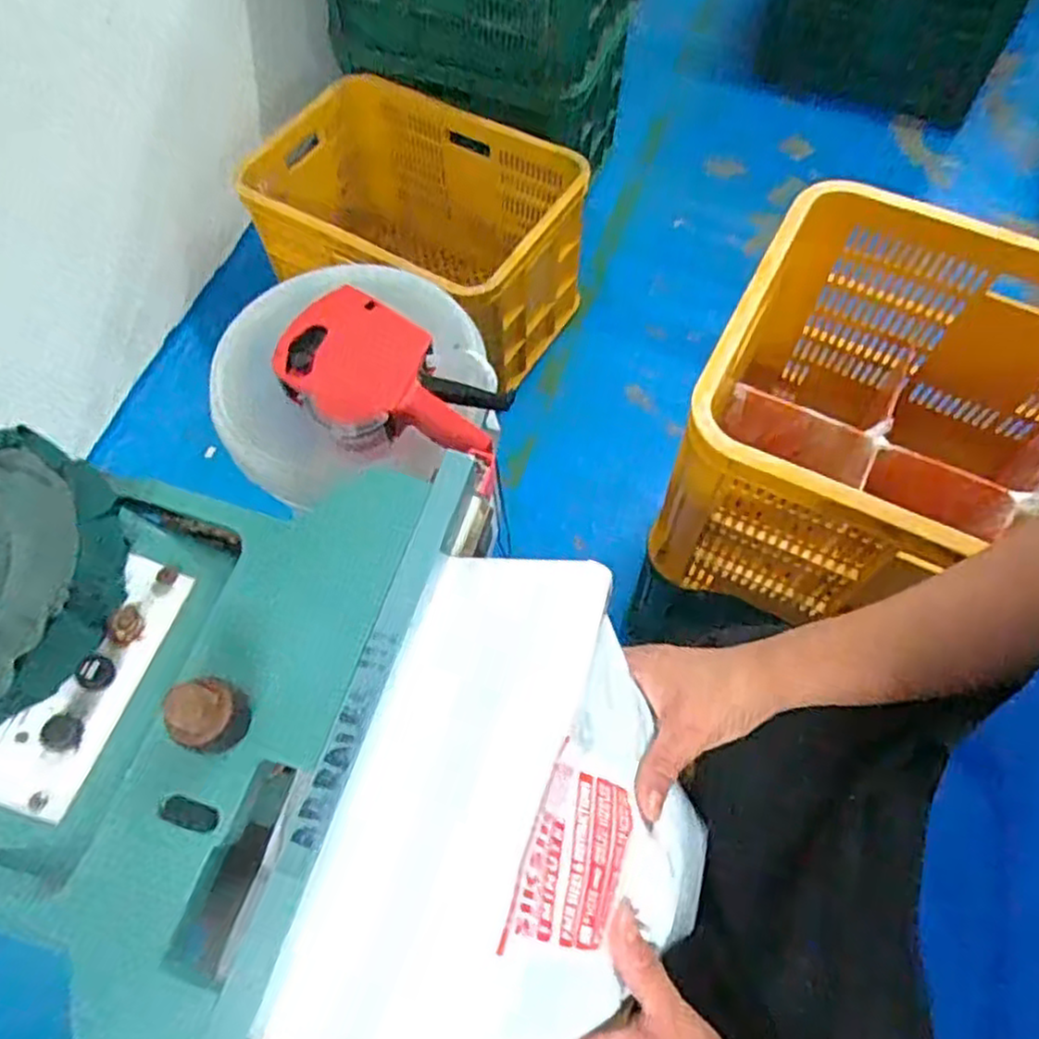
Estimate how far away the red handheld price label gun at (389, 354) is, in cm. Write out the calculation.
Edges: (287, 326), (493, 456)
True span ≈ 21.6 cm
Apparent span = sqrt((493 - 287)^2 + (456 - 326)^2) = 244 px
Focal length ≈ 730 px
Depth = focal length * true span / apparent span = 730 * 21.6 / 244 = 64.6 cm
